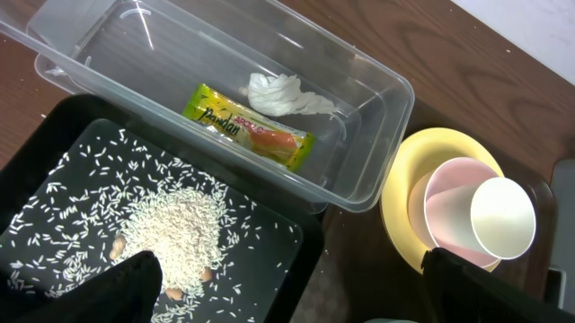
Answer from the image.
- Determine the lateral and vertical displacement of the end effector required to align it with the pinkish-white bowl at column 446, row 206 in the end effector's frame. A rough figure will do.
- To line the gripper up with the pinkish-white bowl at column 446, row 206 in its own frame, it should move 16 cm right and 10 cm down.
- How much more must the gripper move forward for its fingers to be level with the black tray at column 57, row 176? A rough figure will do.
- Approximately 17 cm.
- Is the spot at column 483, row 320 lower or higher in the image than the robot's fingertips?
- In the image, the spot at column 483, row 320 appears lower than the robot's fingertips.
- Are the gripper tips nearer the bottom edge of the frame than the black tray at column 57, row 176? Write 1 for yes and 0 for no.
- 1.
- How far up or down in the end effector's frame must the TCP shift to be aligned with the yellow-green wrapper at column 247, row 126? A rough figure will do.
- In the gripper frame, the vertical correction needed to align with the yellow-green wrapper at column 247, row 126 is 3 cm down.
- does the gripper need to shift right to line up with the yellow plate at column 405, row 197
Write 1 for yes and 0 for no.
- 1
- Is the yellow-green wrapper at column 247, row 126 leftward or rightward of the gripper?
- I'm going with left.
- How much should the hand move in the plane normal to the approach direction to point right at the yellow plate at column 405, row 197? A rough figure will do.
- The alignment correction needed for the yellow plate at column 405, row 197 in the gripper's frame is 14 cm right and 12 cm down.
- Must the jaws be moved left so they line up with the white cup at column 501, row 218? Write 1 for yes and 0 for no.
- 0
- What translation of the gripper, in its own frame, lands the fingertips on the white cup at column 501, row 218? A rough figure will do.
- Using the gripper's own axes, the move from the fingertips to the white cup at column 501, row 218 is 21 cm right, 10 cm down and 16 cm forward.
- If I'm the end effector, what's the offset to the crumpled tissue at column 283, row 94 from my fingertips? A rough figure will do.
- Move 1 cm left, 0 cm up and 23 cm forward.
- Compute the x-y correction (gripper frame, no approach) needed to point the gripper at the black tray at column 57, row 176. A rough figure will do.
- The alignment correction needed for the black tray at column 57, row 176 in the tool frame is 22 cm left and 6 cm down.
